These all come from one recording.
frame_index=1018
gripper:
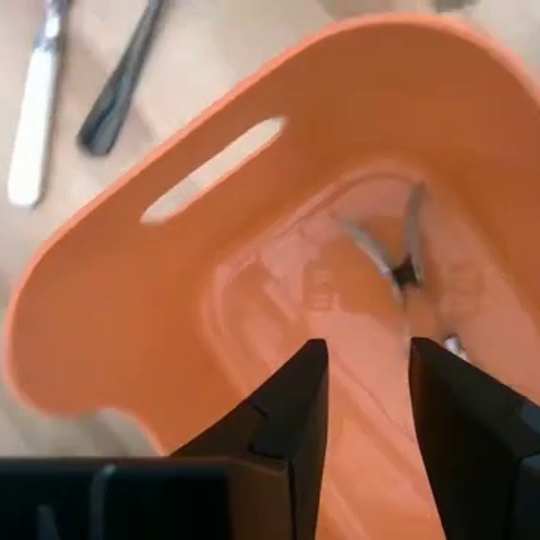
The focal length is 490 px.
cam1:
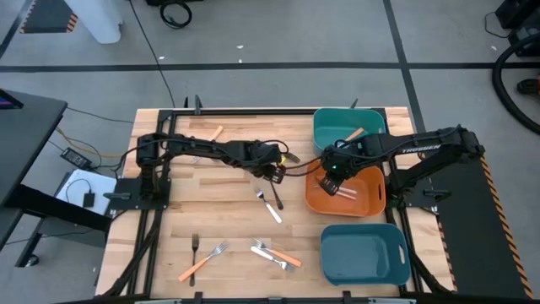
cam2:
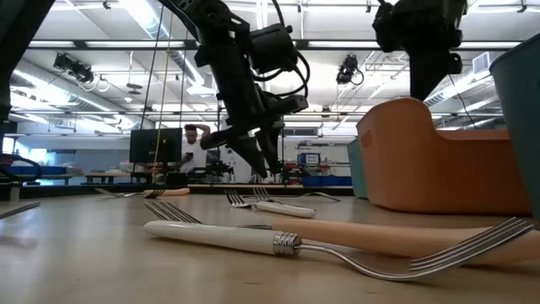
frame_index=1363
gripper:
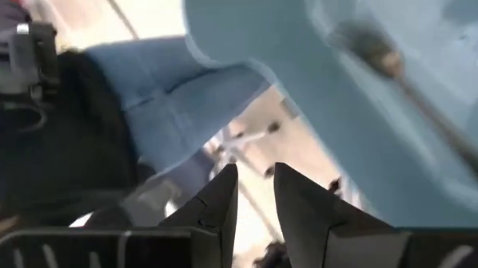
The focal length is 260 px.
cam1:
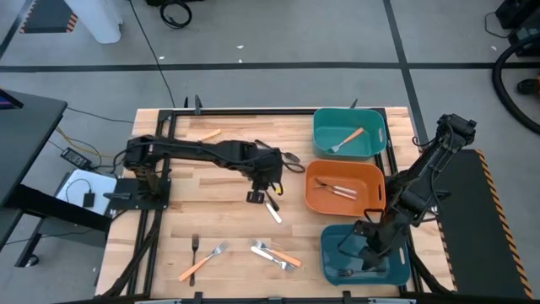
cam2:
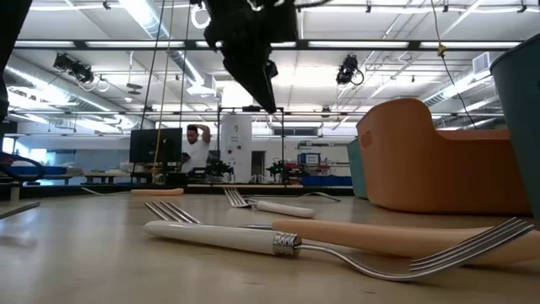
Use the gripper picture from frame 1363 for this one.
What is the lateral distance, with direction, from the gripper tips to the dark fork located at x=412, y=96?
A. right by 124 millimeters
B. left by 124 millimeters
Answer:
A.
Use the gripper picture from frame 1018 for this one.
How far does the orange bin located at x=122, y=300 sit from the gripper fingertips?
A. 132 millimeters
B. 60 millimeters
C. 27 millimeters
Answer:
A.
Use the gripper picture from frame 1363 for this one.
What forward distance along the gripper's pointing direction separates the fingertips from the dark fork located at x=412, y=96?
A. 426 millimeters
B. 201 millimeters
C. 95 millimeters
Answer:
C.
